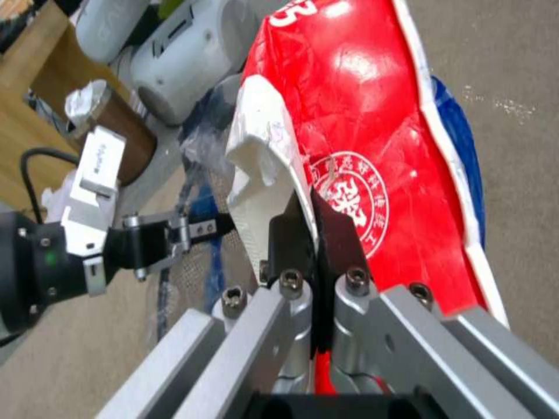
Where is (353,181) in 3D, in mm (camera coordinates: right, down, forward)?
(43, -12, 166)

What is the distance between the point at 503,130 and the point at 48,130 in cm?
142.5

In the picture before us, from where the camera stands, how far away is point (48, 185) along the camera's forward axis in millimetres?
1154

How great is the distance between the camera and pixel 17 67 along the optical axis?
1051mm

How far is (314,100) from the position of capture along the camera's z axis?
16.5cm

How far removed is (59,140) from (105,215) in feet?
3.790

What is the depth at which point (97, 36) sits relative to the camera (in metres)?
1.005

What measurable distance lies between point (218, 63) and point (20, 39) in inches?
31.46

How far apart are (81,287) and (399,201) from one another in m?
0.241

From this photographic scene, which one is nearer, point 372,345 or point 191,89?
point 372,345

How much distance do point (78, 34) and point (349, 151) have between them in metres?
1.202

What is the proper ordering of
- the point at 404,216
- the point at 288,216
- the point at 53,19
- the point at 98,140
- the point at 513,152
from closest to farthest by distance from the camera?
the point at 288,216 → the point at 404,216 → the point at 98,140 → the point at 513,152 → the point at 53,19

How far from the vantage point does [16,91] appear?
3.352ft

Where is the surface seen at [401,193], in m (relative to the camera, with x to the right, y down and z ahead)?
(0.070, -0.007, 0.163)

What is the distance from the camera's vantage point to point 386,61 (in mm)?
170

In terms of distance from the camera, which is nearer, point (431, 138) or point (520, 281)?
point (431, 138)

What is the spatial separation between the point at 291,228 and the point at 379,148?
85mm

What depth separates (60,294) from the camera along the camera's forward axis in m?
0.220

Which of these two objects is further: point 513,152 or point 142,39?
point 142,39

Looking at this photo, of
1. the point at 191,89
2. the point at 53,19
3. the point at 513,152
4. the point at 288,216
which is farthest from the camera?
the point at 53,19

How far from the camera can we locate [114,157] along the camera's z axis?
0.252 m

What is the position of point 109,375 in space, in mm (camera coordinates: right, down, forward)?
(-461, 337, 762)

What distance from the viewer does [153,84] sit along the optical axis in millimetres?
1054
